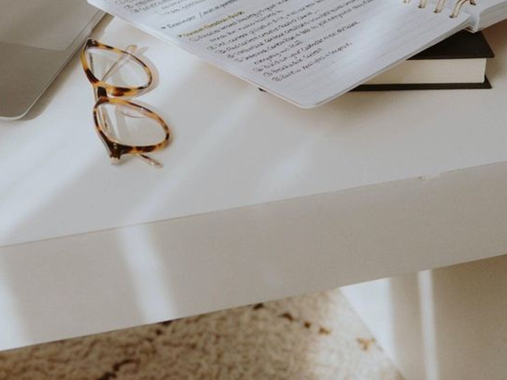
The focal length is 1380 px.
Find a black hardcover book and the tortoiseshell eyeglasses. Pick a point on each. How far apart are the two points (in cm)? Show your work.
Black hardcover book: at (441, 66), depth ≈ 82.8 cm
Tortoiseshell eyeglasses: at (118, 104), depth ≈ 81.9 cm
Gap across the image ≈ 19.5 cm
Depth gap = 82.8 − 81.9 = 0.9 cm
Distance = √(gap across the image² + depth gap²) = √(19.5² + 0.9²) = 19.5 cm
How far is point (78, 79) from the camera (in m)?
0.845
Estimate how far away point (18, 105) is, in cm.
80.5
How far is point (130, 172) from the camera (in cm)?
77.0
